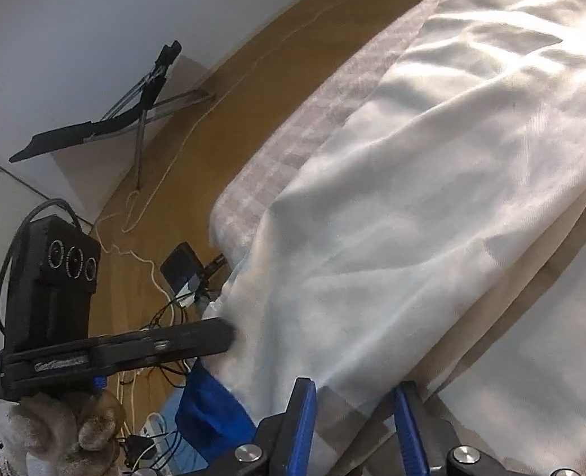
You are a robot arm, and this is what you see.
Input: How far off is the padded table @ (290, 154) from whoever took this picture? A rough figure will do.
Output: 12 in
Input: In the actual world, the spot at (269, 19) is how far from the spot at (517, 440)? A rough figure will do.
Output: 103 in
Input: closer one? the spot at (345, 320) / the spot at (230, 119)
Output: The spot at (345, 320)
Input: Quick sanity check: the large white garment @ (458, 187) more than 3 in out from the camera? Return a boolean.
Output: True
Input: Which is nearer to the camera, would you say: the spot at (517, 440) or the spot at (269, 19)?
Output: The spot at (517, 440)
Input: Would you say the spot at (505, 419) sits under 8 in away from the camera? Return a boolean.
Output: True
Input: how far apart the padded table @ (290, 154) and the large white garment @ (458, 187)
A rough figure will do.
Output: 8 in
